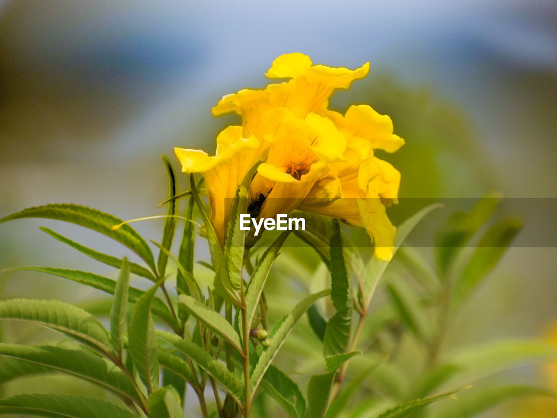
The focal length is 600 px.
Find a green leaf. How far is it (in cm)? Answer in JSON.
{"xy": [104, 287], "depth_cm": 24.1}
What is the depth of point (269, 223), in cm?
23.9
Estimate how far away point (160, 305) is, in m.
0.238
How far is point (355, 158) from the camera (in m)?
0.242
